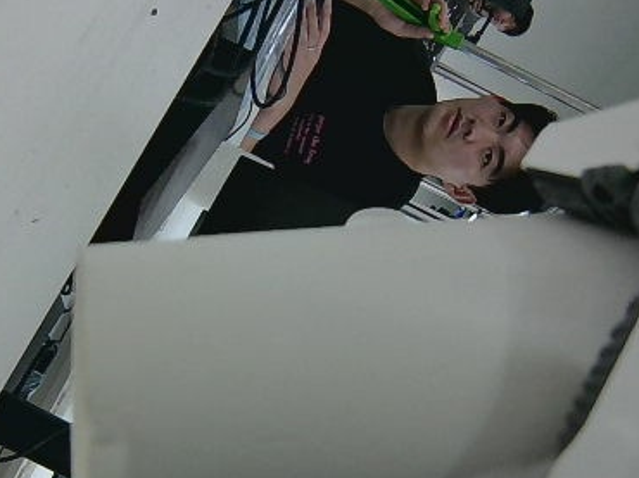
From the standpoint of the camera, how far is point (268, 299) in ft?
0.368

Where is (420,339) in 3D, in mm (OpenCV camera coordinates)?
(14, 14, 109)

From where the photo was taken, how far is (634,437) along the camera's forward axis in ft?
0.274

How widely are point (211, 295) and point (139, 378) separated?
16 mm

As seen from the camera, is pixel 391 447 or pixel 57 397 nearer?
pixel 391 447

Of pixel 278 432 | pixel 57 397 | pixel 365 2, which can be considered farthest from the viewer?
pixel 365 2

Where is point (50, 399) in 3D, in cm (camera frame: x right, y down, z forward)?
(-25.6, 15.2, 74.3)

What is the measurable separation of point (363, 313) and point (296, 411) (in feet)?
0.054

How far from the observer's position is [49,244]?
389mm

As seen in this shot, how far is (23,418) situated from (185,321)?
44.0 centimetres

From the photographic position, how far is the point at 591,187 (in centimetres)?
11.6

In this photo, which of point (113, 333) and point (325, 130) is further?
point (325, 130)

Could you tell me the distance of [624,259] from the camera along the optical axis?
4.64 inches

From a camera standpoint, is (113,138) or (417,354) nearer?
(417,354)

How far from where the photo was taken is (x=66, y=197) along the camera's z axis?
1.251 feet

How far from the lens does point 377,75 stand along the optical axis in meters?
1.491

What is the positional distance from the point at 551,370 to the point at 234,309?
44 millimetres

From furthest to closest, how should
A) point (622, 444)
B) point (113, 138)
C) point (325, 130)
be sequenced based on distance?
1. point (325, 130)
2. point (113, 138)
3. point (622, 444)

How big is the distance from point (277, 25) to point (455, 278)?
0.698 meters

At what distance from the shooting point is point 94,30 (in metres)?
0.329

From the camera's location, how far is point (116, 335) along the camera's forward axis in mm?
110

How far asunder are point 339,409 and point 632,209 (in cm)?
4.8

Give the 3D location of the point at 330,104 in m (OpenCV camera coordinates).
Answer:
(0.019, -0.240, 1.463)
